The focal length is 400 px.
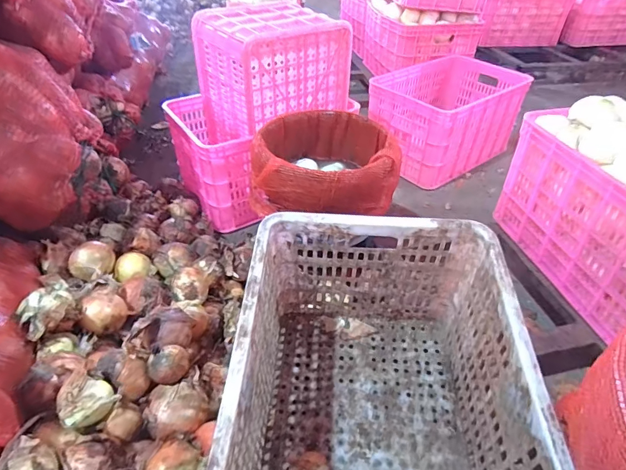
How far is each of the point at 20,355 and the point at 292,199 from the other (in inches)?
22.10

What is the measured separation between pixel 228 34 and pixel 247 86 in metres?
0.15

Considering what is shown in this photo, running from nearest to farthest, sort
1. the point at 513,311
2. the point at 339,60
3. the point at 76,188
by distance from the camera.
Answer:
the point at 513,311
the point at 76,188
the point at 339,60

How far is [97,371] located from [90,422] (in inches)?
2.85

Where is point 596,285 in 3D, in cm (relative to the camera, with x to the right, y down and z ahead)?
(56.8, 10.1, 81.3)

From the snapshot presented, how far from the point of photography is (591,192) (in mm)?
786

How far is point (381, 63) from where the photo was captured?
1.82m

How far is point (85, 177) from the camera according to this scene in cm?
90.6

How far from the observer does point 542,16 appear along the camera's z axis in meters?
2.34

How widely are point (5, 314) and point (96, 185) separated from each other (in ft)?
1.51

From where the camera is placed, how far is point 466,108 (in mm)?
1293

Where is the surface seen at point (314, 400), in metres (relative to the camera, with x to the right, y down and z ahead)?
(0.003, 0.288, 0.705)

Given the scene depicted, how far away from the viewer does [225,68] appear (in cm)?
110.4

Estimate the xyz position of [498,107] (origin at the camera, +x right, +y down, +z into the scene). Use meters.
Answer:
(0.661, -0.454, 1.440)

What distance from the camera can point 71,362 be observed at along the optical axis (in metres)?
0.64

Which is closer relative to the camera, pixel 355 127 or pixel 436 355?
pixel 436 355

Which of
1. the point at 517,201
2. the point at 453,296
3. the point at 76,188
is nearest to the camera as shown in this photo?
the point at 453,296

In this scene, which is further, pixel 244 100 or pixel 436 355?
pixel 244 100

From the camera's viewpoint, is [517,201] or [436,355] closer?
[436,355]

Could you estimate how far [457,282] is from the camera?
0.71m

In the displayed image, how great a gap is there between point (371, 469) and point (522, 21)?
2598 millimetres

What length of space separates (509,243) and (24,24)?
129.2 cm

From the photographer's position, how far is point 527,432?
452 millimetres
